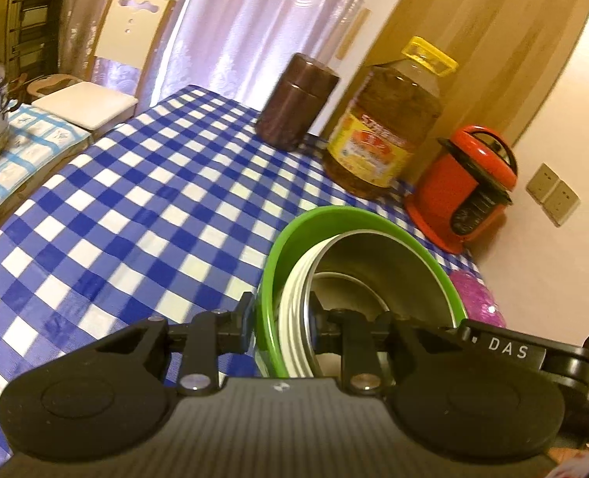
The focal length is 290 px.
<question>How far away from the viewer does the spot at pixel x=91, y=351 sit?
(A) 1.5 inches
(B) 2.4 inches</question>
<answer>B</answer>
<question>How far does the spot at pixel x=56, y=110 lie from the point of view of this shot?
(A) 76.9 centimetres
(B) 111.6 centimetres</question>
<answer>A</answer>
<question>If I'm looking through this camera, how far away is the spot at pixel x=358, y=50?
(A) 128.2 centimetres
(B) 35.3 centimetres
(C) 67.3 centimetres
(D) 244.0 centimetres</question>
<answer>C</answer>
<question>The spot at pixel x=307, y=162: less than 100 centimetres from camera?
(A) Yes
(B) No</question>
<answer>A</answer>
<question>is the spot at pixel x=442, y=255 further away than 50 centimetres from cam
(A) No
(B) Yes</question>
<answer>B</answer>
